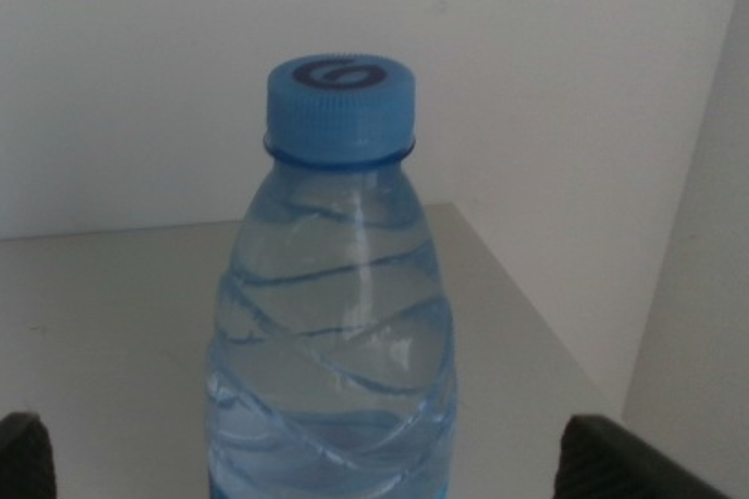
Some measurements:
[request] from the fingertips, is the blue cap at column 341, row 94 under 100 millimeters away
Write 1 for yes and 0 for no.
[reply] 1
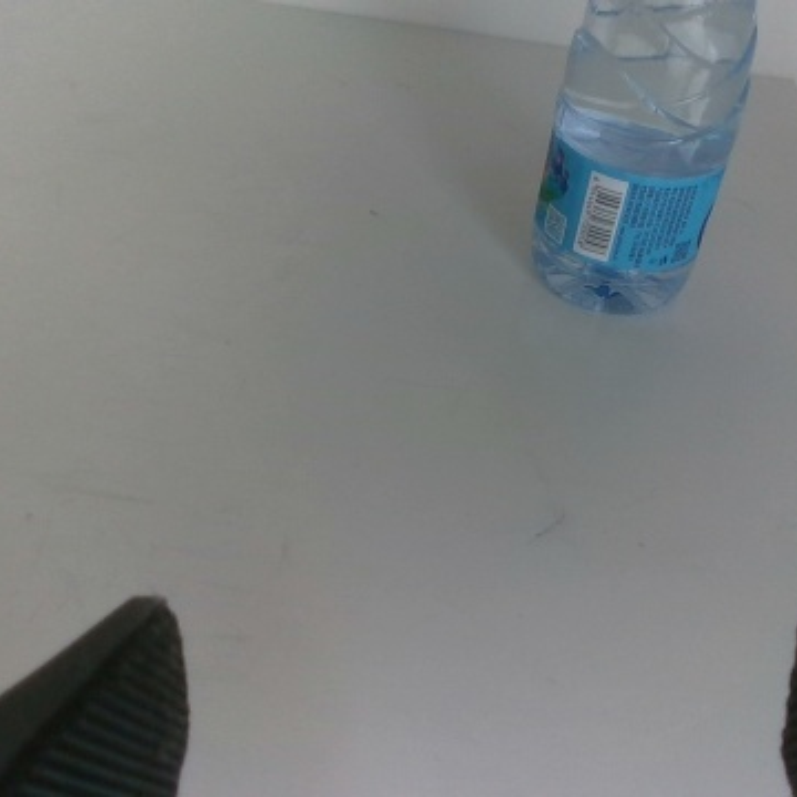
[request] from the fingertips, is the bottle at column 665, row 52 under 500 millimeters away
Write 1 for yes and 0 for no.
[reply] 1
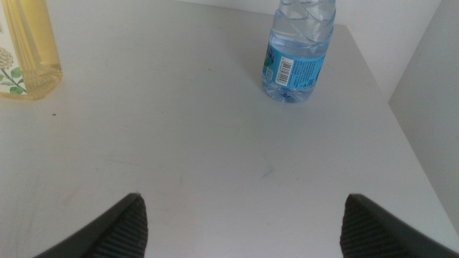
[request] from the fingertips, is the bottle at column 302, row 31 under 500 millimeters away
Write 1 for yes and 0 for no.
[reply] 1
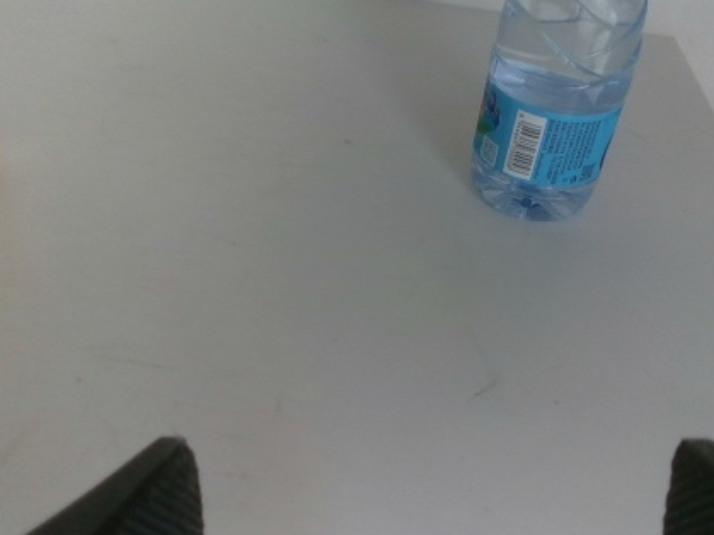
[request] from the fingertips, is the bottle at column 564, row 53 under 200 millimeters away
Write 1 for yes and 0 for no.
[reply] 0
